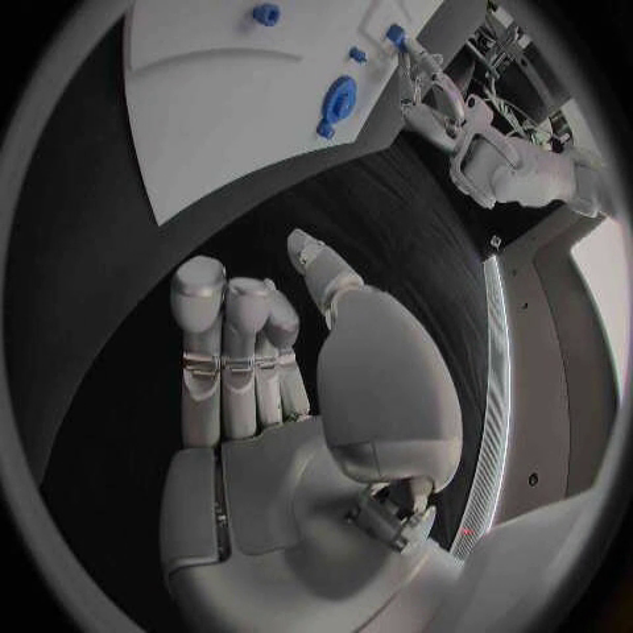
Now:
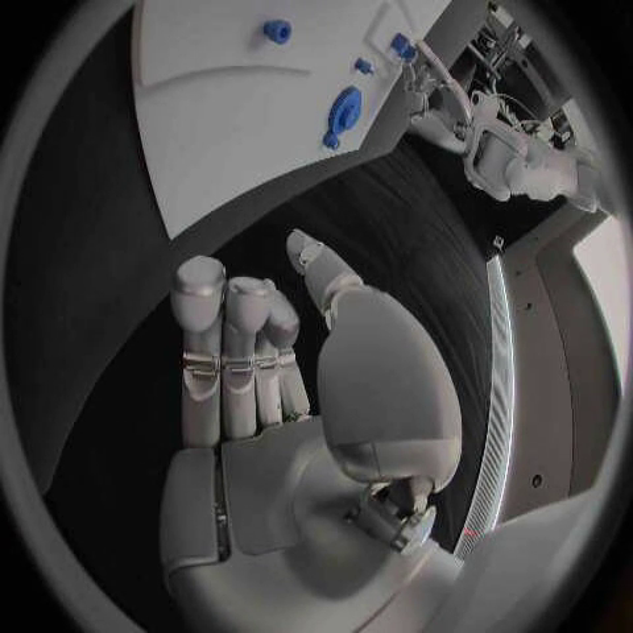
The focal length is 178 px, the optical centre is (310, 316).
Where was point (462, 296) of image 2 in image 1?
[459, 295]
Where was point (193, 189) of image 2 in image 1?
[181, 173]
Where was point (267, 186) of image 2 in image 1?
[259, 175]
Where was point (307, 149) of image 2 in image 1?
[301, 138]
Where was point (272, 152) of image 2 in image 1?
[263, 138]
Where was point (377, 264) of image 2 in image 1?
[374, 261]
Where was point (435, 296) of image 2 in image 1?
[432, 294]
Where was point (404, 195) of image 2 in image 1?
[401, 193]
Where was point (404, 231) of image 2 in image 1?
[401, 229]
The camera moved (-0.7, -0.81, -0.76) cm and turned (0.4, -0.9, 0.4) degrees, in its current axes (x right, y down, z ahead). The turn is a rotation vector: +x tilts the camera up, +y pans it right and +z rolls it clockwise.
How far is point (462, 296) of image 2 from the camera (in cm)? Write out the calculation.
Same point in image 1: (459, 295)
Lens distortion: too large to triangulate
Estimated depth ~ 127.2 cm
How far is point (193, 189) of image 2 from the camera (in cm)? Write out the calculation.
Same point in image 1: (181, 173)
Lens distortion: too large to triangulate
Estimated depth ~ 11.6 cm
